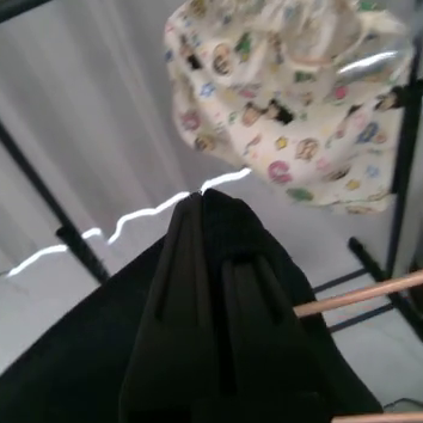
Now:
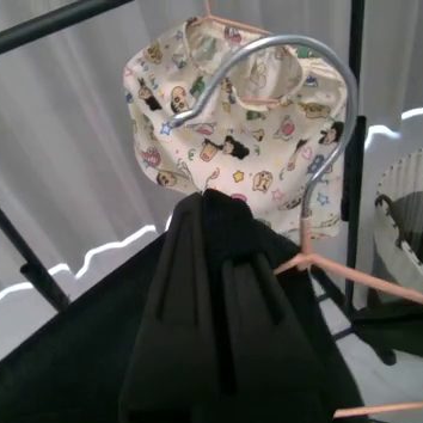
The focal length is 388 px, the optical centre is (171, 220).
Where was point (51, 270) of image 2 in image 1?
[85, 234]
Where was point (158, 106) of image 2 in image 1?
[199, 66]
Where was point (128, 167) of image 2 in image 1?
[164, 132]
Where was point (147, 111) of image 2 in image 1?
[187, 71]
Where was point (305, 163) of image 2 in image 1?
[356, 130]
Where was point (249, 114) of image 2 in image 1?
[297, 75]
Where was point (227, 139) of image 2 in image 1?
[272, 102]
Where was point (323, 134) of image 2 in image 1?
[379, 99]
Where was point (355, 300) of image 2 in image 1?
[395, 274]
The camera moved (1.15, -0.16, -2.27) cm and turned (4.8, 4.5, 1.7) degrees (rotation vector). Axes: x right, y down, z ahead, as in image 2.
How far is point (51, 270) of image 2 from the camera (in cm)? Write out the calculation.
Same point in image 1: (85, 234)
Lens distortion: small
Without the rotation = (85, 234) rotated by (-4.8, -4.5, -1.7) degrees = (53, 270)
Parallax in x = 53 - 51 = 2 px, too small to triangulate
Depth by eye: about 172.0 cm
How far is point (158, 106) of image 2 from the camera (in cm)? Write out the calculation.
Same point in image 1: (199, 66)
Lens distortion: small
Without the rotation = (199, 66) rotated by (-4.8, -4.5, -1.7) degrees = (164, 102)
Parallax in x = 164 - 158 = 6 px, too small to triangulate
Depth by eye: about 74.8 cm
